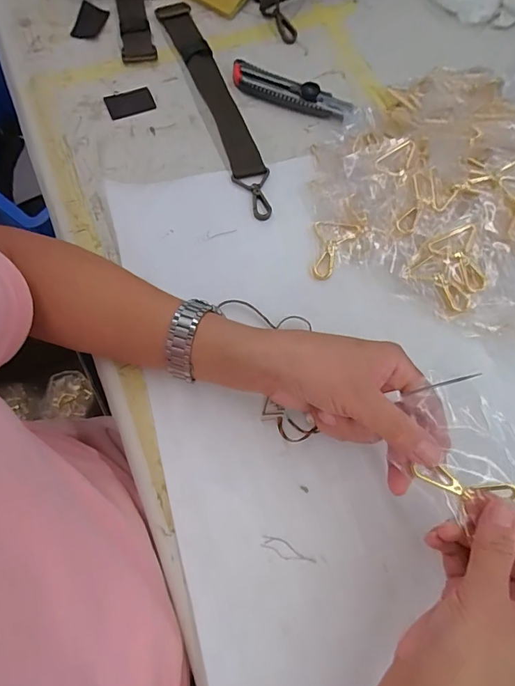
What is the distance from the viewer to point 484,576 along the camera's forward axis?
0.271 metres

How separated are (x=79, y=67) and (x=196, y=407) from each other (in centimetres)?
43.8

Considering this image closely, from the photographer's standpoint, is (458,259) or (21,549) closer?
(21,549)

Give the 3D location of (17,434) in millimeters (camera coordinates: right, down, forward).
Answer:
(-150, 58, 241)

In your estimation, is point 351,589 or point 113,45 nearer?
point 351,589

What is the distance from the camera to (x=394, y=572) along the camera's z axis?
0.346 metres

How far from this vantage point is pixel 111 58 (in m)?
0.516

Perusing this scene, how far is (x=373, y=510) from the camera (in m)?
0.367

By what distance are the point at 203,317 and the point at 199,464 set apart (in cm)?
12.9

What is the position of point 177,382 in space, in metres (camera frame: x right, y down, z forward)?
(-0.075, 0.038, 0.368)

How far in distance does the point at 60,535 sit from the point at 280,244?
1.108 ft

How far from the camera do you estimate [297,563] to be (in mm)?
339

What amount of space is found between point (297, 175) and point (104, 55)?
0.921 ft

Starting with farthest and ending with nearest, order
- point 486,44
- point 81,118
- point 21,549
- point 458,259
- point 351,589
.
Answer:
point 486,44, point 81,118, point 458,259, point 351,589, point 21,549

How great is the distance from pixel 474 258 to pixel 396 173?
11.3 centimetres

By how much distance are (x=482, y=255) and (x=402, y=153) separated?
127 millimetres

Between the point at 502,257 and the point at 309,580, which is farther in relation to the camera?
the point at 502,257

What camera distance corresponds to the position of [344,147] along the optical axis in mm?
477

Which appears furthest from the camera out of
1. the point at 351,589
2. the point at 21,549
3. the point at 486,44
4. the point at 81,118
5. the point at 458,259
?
the point at 486,44

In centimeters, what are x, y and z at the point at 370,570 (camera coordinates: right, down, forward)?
(8.9, 18.9, 34.4)

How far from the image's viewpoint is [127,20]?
22.12 inches

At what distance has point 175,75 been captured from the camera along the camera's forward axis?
1.712ft

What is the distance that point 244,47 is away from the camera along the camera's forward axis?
557 mm
